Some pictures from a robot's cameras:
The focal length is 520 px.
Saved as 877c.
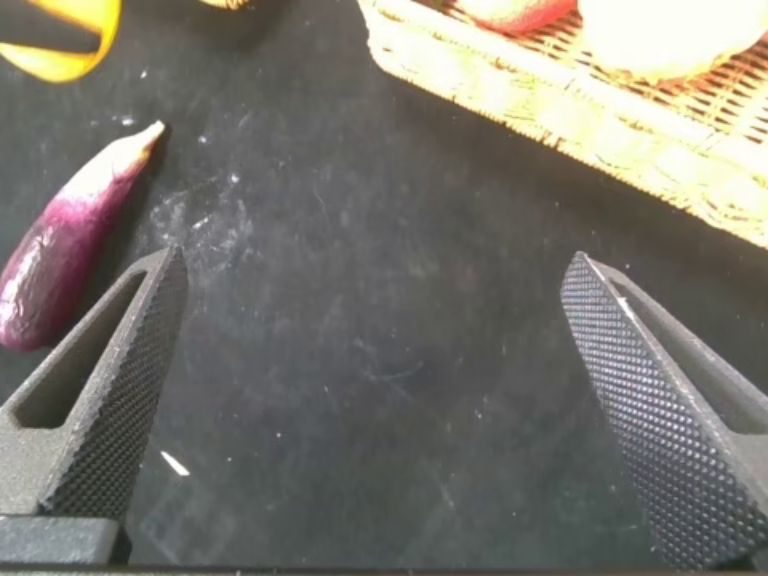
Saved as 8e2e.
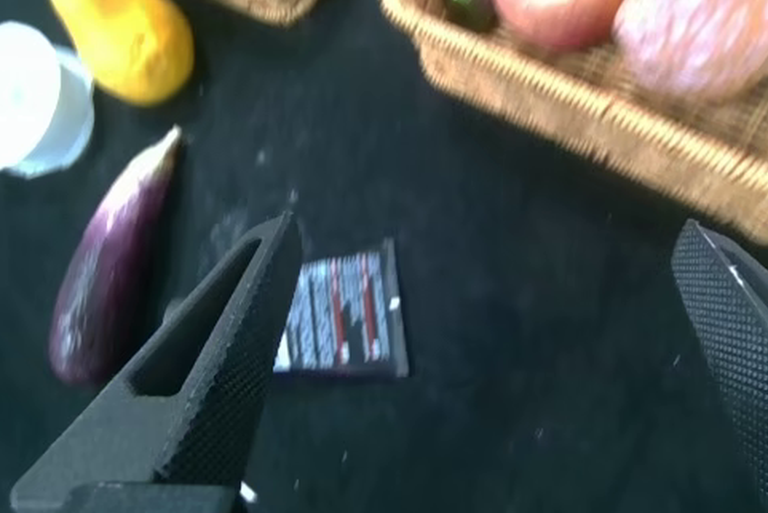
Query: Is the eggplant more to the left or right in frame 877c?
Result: Left
